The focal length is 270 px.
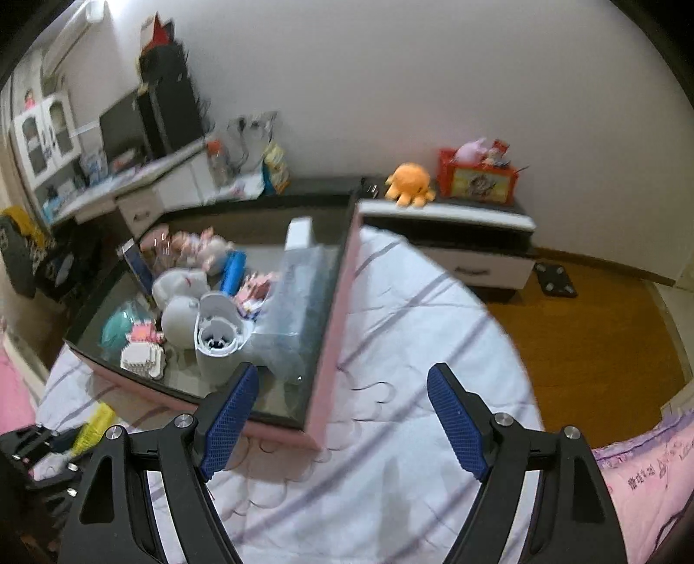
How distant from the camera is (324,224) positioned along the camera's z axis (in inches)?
11.42

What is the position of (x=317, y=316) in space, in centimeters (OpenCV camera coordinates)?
(-1.4, 1.1, 15.7)

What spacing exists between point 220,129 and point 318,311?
1.42 m

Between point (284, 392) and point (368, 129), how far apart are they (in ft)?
3.92

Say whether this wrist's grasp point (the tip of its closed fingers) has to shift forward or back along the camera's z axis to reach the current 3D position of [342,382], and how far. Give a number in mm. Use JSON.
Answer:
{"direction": "forward", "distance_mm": 57}

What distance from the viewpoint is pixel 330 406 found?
171 millimetres

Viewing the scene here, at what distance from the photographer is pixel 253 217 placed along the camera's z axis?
299 mm

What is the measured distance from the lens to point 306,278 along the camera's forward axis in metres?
0.17

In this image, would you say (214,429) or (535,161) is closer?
(214,429)

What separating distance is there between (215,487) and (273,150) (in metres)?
1.26

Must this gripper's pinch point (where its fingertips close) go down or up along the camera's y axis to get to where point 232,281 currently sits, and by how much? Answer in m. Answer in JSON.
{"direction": "up", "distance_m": 0.052}

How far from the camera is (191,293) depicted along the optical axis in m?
0.20

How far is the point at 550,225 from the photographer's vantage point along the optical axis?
1150 millimetres

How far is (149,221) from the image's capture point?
90.7 cm

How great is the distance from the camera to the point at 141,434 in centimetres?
6.2

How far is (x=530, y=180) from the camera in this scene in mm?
1016

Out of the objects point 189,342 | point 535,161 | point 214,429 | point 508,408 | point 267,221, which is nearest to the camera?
point 214,429

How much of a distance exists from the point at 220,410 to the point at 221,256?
218 millimetres

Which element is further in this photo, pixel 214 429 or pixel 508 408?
pixel 508 408

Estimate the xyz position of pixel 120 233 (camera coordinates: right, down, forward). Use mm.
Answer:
(-1995, -580, 1746)

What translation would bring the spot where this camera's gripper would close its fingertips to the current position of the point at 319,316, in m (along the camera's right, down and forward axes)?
(-0.014, -0.025, 0.028)

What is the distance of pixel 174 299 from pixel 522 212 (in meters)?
1.21

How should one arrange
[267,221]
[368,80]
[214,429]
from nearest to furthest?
[214,429]
[267,221]
[368,80]

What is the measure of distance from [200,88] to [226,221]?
4.170 ft

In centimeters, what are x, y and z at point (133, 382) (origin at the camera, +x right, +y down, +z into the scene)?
(-15.0, 6.2, 14.3)

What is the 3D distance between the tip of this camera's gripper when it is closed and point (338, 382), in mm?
62

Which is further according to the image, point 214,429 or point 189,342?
point 189,342
